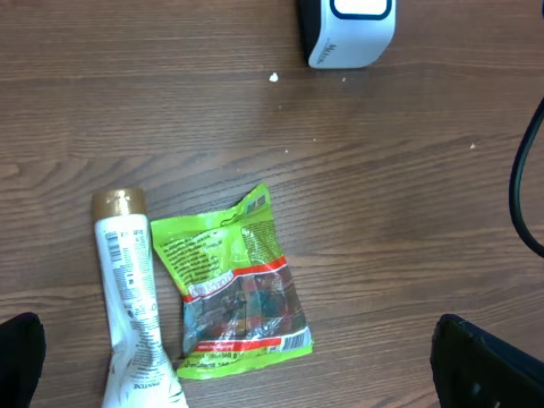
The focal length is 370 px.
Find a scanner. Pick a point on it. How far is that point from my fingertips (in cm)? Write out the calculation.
Where the fingertips would meet: at (229, 335), depth ≈ 9.5 cm
Scanner: at (350, 27), depth ≈ 38.6 cm
Forward = object depth − fingertip depth = 38.6 − 9.5 = 29.1 cm
Right of the fingertips ≈ 12.5 cm
Down from the fingertips ≈ -22.1 cm
Straight-line distance = √(forward² + right² + down²) = √(29.1² + 12.5² + (-22.1)²) = 38.6 cm
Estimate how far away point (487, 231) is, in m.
0.45
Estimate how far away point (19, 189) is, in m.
0.35
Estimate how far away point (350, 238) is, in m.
0.41
